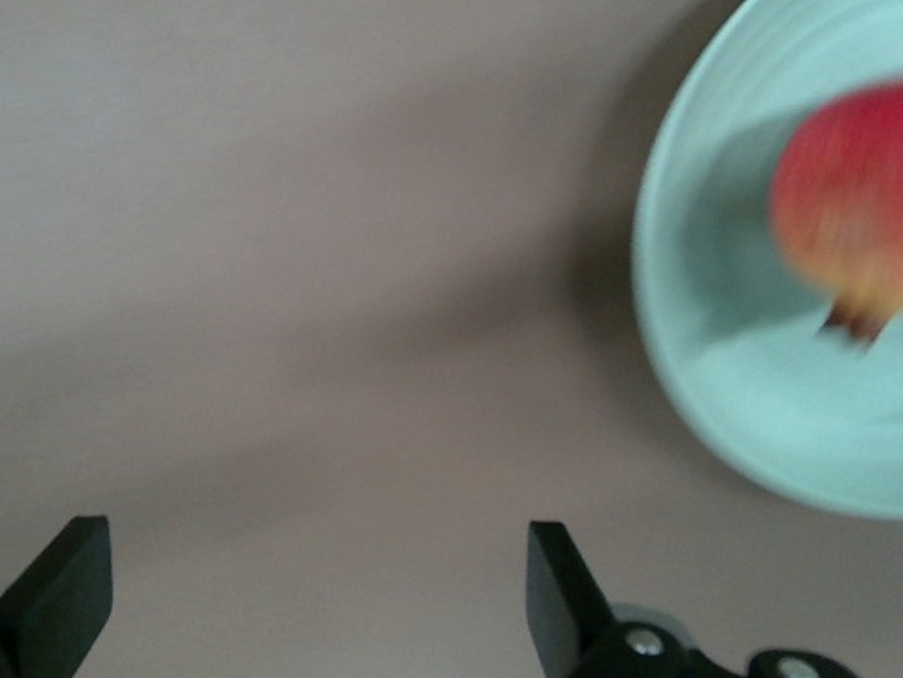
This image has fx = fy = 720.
Question: To blur out the part of the mint green plate at 737,387 for privacy, which half of the image should I blur, right or left?
A) left B) right
Answer: B) right

Question: Does the mint green plate at 737,387 appear somewhere other than right of the photo's centre?
A) yes B) no
Answer: B) no

